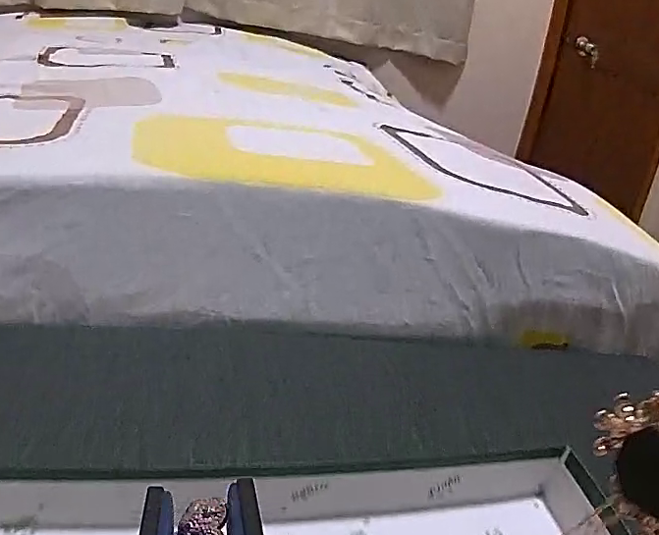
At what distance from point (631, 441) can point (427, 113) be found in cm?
198.9

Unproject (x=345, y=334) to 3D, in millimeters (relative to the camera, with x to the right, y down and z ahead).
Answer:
(13, 51, 468)

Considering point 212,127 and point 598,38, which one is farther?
point 598,38

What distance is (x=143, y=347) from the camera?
38.7 cm

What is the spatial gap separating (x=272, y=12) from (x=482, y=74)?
780 mm

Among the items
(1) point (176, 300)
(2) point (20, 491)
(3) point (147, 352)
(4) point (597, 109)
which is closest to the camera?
(2) point (20, 491)

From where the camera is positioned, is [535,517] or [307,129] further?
[307,129]

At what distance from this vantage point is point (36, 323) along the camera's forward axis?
38.9 centimetres

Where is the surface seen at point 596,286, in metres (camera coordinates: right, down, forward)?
(0.264, 0.010, 0.550)

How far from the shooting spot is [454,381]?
0.43m

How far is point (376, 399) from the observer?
1.278ft

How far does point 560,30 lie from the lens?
1.97 m

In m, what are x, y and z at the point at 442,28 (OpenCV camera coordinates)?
(0.391, -0.772, 1.830)

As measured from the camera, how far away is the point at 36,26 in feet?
4.23

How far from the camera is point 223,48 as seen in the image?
1278mm

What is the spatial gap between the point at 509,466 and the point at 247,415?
0.15 m

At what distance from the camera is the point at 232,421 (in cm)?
33.7

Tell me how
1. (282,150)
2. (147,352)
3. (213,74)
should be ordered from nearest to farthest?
1. (147,352)
2. (282,150)
3. (213,74)

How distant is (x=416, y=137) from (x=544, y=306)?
0.30m

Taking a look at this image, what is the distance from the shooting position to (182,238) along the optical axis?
1.380 ft

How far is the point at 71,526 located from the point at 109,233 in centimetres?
23.4

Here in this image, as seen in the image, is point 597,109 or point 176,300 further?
point 597,109

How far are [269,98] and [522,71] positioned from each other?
1576 millimetres
